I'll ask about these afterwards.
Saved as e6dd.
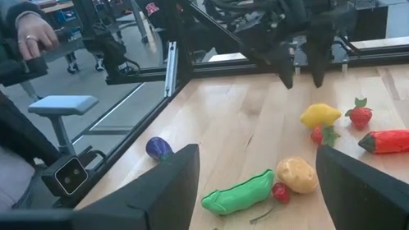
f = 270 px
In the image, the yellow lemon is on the right.
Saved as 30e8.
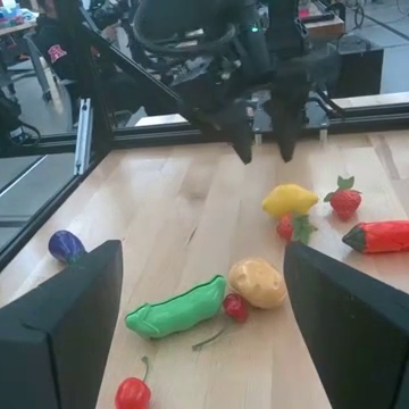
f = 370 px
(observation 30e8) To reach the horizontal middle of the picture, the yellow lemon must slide left.
